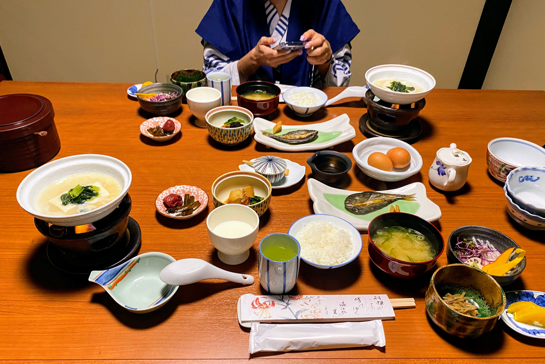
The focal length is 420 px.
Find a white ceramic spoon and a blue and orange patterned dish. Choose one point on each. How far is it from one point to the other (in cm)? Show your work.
White ceramic spoon: at (198, 273), depth ~ 58.6 cm
Blue and orange patterned dish: at (138, 282), depth ~ 60.8 cm
Gap across the image ~ 9.2 cm
Depth gap = 60.8 - 58.6 = 2.2 cm
Distance = sqrt(gap across the image**2 + depth gap**2) = sqrt(9.2**2 + 2.2**2) = 9.5 cm
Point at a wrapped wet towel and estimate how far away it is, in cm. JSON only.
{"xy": [315, 336], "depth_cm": 54.8}
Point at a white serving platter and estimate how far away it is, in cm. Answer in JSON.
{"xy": [364, 220], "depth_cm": 73.0}
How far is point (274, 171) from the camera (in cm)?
79.9
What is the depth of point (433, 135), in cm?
101.4
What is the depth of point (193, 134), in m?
0.998
